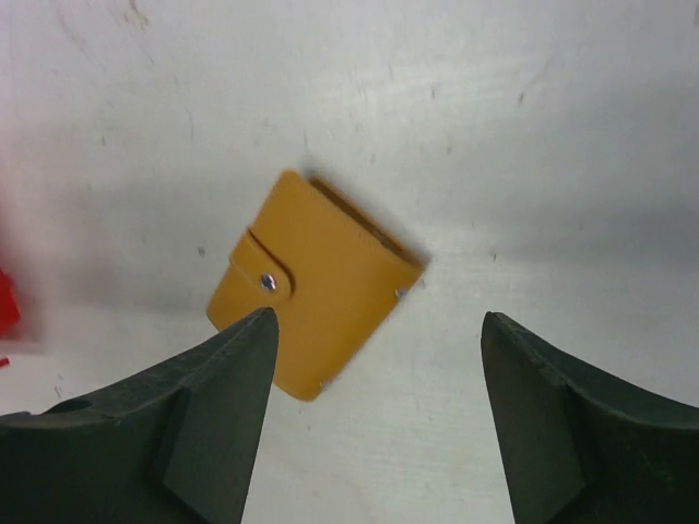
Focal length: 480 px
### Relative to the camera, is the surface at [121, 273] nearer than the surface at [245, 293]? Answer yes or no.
No

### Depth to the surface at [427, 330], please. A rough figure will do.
Approximately 238 mm

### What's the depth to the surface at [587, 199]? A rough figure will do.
Approximately 191 mm

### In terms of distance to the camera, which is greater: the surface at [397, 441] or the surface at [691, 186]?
The surface at [397, 441]

